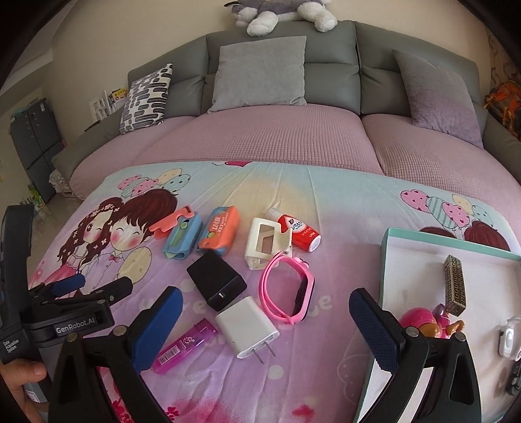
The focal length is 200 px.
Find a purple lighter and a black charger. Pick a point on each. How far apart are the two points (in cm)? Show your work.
Purple lighter: at (186, 347), depth ≈ 15.3 cm
Black charger: at (216, 281), depth ≈ 18.0 cm
Gap across the image ≈ 6.6 cm
Depth gap = 18.0 − 15.3 = 2.7 cm
Total distance = √(gap across the image² + depth gap²) = √(6.6² + 2.7²) = 7.1 cm
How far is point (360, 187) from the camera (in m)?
0.280
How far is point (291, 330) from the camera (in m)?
0.165
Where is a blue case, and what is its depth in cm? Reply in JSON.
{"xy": [181, 236], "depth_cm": 24.0}
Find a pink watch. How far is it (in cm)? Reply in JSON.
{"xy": [288, 286], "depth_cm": 19.5}
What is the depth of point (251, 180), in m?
0.320
